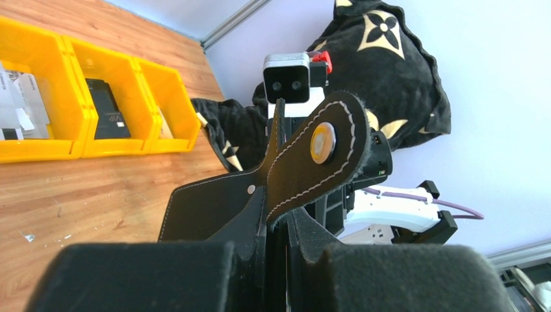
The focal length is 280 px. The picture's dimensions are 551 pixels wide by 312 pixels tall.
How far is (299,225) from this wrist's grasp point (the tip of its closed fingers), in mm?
55

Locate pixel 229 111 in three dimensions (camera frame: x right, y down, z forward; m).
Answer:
(-0.146, -0.137, 0.809)

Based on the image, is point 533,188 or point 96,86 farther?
point 533,188

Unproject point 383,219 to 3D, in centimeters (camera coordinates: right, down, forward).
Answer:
(15.5, 9.1, 42.3)

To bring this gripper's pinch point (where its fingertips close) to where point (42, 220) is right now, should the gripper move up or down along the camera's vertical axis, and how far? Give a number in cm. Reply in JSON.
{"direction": "down", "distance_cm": 6.0}

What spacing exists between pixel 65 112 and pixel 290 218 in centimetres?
43.8

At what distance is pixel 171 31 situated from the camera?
32.56 inches

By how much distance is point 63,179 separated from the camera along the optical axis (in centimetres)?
39.9

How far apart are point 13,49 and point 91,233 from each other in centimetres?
28.0

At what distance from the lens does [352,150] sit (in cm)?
6.4

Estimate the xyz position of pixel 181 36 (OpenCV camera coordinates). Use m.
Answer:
(-0.307, -0.379, 0.864)

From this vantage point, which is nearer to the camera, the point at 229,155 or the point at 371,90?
the point at 371,90

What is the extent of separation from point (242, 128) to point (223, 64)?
36.3 centimetres

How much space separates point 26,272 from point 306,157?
16.05 inches

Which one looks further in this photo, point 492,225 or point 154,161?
point 492,225

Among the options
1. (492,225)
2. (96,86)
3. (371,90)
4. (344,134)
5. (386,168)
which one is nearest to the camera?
(344,134)

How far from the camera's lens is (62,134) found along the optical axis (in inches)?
15.89

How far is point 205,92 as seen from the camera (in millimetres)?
843

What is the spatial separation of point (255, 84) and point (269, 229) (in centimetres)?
93.0

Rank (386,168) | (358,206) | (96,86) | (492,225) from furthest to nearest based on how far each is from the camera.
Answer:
(492,225)
(96,86)
(358,206)
(386,168)

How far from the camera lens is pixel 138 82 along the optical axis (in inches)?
19.85

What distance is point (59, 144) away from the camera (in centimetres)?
37.3

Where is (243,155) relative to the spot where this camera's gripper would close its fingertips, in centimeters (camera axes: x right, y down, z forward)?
(-9.8, -2.7, 61.1)

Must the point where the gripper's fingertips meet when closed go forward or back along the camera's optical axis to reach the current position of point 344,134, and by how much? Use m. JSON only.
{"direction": "back", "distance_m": 0.082}

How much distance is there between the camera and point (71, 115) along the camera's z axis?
0.393 m

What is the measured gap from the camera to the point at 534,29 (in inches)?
26.54

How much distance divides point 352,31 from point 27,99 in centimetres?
66.5
